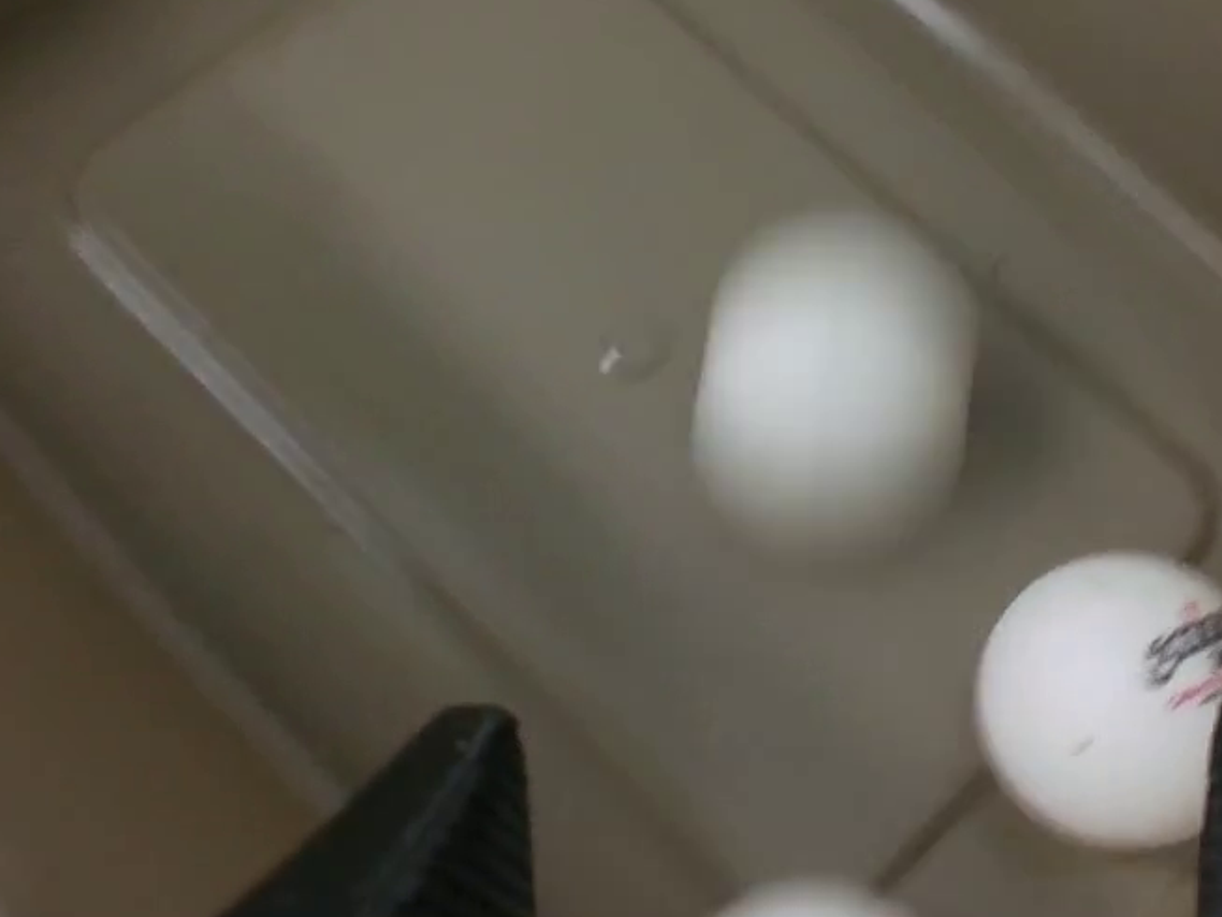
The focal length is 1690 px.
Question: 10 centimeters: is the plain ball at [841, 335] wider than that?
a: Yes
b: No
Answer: b

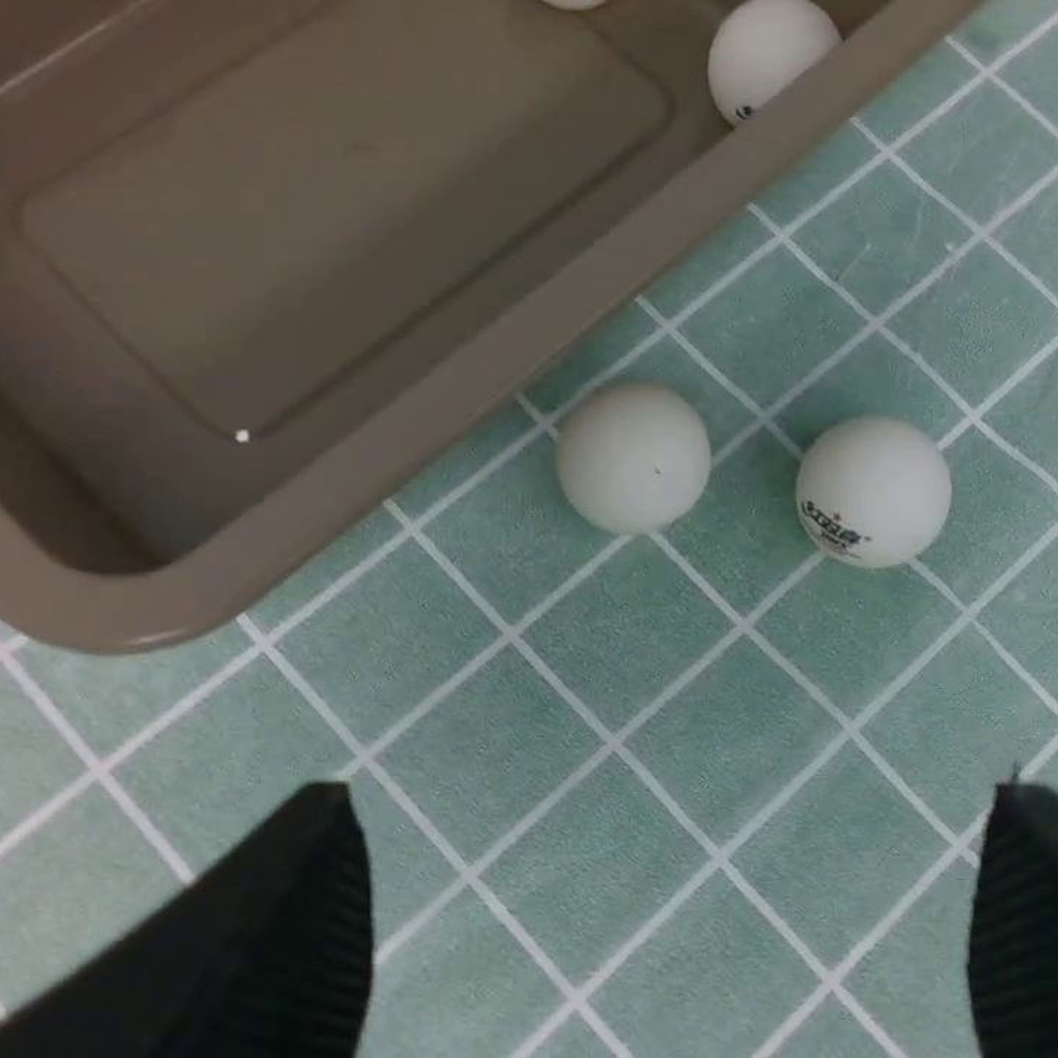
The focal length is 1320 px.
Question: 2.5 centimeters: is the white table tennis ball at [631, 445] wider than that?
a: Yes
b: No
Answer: a

